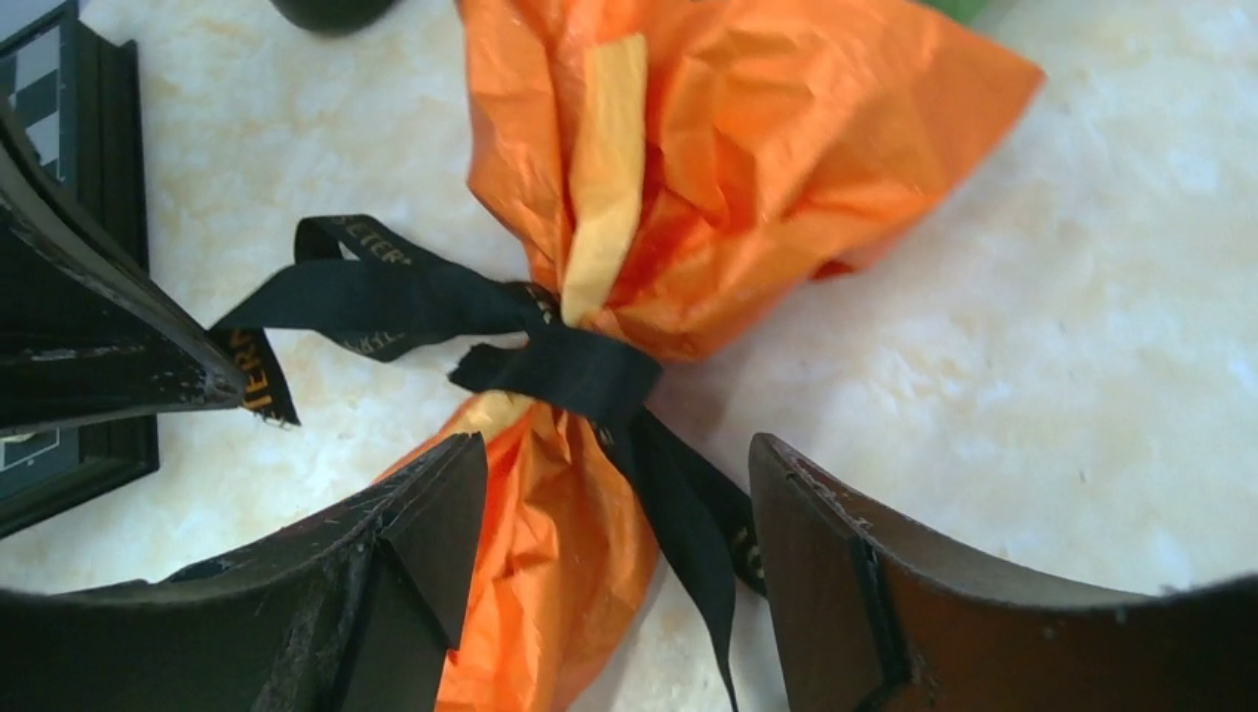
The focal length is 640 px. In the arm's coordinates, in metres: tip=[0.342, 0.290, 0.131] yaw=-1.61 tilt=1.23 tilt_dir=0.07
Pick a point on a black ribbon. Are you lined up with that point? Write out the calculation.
Black ribbon: pixel (395, 300)
Where the gripper would land, going straight down: (680, 494)
Offset right in the image ≈ -0.087 m
Offset up in the image ≈ 0.062 m
Image right, in the arm's axes = (cos(yaw), sin(yaw)) = (cos(-1.61), sin(-1.61)) = (-0.039, -0.999)
Image up, in the arm's axes = (-sin(yaw), cos(yaw)) = (0.999, -0.039)
Move = offset right × image right + offset up × image up = -0.087 × (-0.039, -0.999) + 0.062 × (0.999, -0.039) = (0.065, 0.084) m
Target = tip + move = (0.342, 0.290) + (0.065, 0.084) = (0.407, 0.374) m
Distance to move = √(0.065² + 0.084²) = 0.106 m
Lined up (within 0.02 m)? 0.106 ≥ 0.02, so no
